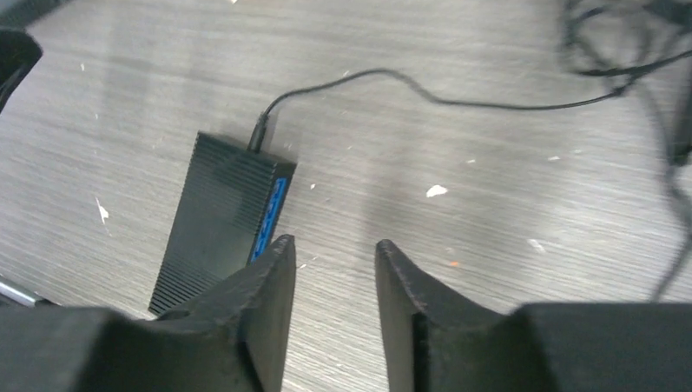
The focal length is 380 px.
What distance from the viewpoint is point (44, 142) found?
13.28 inches

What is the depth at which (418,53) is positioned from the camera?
0.235m

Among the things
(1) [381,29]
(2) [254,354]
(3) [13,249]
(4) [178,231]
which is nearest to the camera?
(2) [254,354]

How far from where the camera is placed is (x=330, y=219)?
0.839 ft

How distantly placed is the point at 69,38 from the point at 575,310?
1.374 ft

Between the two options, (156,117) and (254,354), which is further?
(156,117)

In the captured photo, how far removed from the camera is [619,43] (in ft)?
0.666

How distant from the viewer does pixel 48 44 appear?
0.332 meters

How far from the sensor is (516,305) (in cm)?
22.2

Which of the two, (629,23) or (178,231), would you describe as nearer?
(629,23)

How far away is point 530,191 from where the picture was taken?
218 millimetres

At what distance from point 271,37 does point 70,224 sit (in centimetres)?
24.7

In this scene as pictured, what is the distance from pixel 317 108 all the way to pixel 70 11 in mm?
250

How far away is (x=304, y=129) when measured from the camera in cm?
26.0

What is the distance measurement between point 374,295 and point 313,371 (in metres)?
0.073

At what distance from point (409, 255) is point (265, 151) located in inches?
4.88

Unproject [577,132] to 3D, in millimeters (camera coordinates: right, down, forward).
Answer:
(129, -35, 210)

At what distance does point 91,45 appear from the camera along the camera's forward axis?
1.039ft

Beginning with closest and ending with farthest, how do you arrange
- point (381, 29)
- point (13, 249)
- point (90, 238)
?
point (381, 29) → point (90, 238) → point (13, 249)

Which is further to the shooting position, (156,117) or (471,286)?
(156,117)

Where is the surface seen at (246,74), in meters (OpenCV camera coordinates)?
(-0.072, -0.088, 0.272)

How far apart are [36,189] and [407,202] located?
0.344 m

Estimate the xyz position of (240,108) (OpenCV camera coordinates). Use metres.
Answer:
(-0.078, -0.064, 0.275)
